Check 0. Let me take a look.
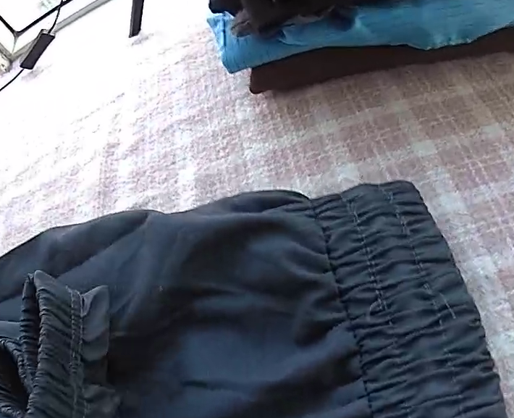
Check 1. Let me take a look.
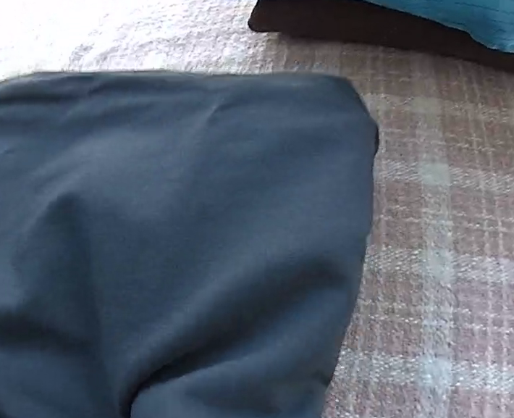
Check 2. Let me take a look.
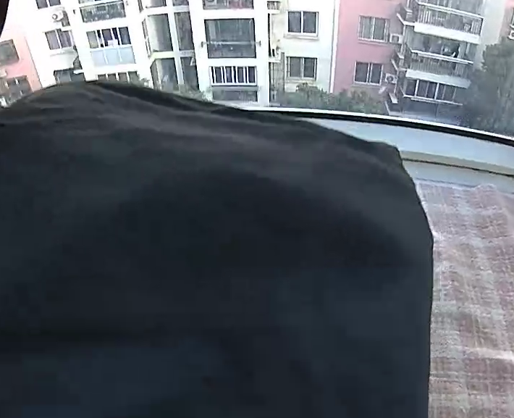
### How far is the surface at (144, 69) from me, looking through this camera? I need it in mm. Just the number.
477

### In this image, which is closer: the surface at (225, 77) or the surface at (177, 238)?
surface at (177, 238)

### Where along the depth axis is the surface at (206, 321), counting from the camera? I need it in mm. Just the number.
134

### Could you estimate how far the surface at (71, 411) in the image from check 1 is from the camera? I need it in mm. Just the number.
116

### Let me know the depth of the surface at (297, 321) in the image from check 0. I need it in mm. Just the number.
165

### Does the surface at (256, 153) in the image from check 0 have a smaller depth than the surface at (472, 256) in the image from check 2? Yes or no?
yes

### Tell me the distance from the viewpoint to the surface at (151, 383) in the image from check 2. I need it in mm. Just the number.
121

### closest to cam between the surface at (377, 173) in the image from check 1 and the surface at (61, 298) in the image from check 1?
surface at (61, 298) in the image from check 1

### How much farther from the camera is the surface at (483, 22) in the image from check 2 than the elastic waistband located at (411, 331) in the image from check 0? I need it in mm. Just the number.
252

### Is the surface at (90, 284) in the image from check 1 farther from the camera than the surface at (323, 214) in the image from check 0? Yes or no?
no

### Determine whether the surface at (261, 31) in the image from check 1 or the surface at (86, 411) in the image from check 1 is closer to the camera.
surface at (86, 411) in the image from check 1

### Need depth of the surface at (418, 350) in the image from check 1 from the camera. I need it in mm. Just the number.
132

